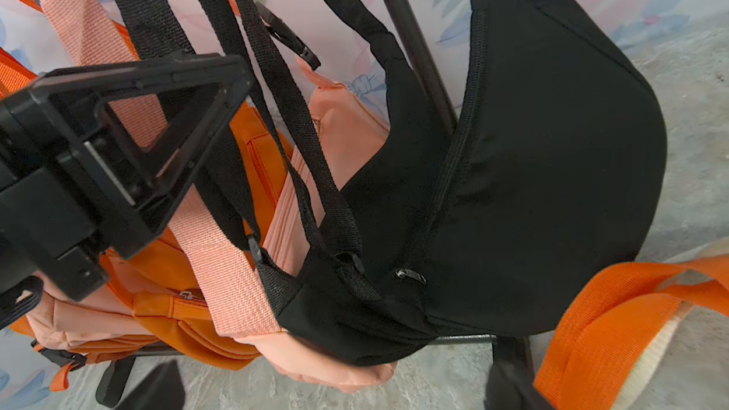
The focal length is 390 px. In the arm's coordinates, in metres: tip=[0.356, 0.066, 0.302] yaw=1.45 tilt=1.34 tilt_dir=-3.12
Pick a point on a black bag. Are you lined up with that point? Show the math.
Black bag: at (550, 151)
Going straight down, the gripper lands: below the picture
Error right in the picture ≈ 0.086 m
Error up in the picture ≈ 0.187 m
Picture right, in the arm's axes = (cos(yaw), sin(yaw)) = (cos(1.45), sin(1.45)) = (0.121, 0.993)
Picture up, in the arm's axes = (-sin(yaw), cos(yaw)) = (-0.993, 0.121)
Move = error right × picture right + error up × picture up = 0.086 × (0.121, 0.993) + 0.187 × (-0.993, 0.121) = (-0.175, 0.108) m
Target = tip + move = (0.356, 0.066) + (-0.175, 0.108) = (0.181, 0.174) m
Length of the move = √((-0.175)² + 0.108²) = 0.206 m
Lined up (within 0.02 m)? 0.206 ≥ 0.02, so no
